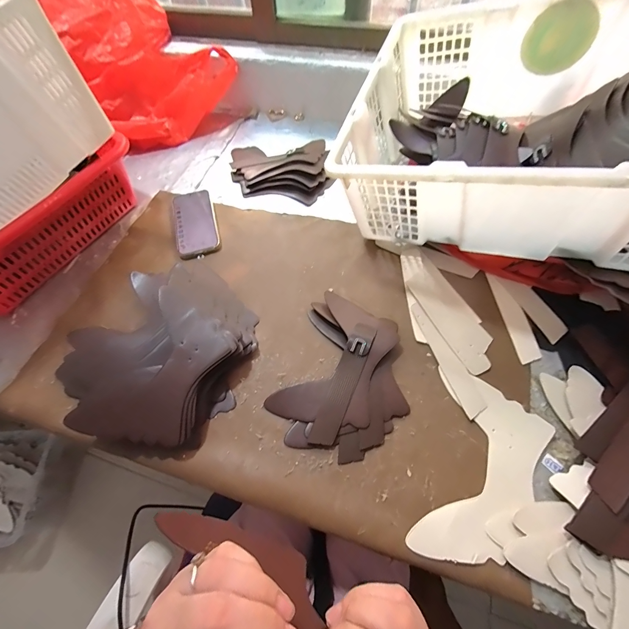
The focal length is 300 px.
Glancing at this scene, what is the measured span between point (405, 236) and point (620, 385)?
1.108 ft

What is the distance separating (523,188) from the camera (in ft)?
1.047

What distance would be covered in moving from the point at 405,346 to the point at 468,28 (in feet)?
1.673

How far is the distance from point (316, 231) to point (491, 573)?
51.9 cm

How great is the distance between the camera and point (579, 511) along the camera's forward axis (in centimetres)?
31.1

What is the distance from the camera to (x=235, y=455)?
1.232 feet

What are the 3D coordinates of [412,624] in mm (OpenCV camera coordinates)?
(53, 168, 165)

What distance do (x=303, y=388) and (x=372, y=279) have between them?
0.213 metres

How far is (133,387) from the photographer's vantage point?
39.2cm

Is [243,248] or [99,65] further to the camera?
[99,65]

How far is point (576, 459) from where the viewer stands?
35.6 centimetres

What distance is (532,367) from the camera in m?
0.418

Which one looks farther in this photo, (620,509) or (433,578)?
(433,578)

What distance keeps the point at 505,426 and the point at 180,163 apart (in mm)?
776

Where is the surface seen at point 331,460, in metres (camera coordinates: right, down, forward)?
(0.020, 0.177, 0.369)

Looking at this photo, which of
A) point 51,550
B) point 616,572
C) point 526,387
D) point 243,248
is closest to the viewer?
point 616,572

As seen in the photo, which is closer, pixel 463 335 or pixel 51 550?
pixel 463 335

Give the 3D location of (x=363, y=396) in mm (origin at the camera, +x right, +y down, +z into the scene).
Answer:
(63, 106, 393)

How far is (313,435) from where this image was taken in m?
0.379

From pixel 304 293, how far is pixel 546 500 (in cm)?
39.7

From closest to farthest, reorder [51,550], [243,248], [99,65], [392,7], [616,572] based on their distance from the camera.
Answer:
[616,572]
[243,248]
[392,7]
[99,65]
[51,550]

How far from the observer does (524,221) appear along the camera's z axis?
37.5cm

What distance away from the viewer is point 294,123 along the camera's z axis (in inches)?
29.24
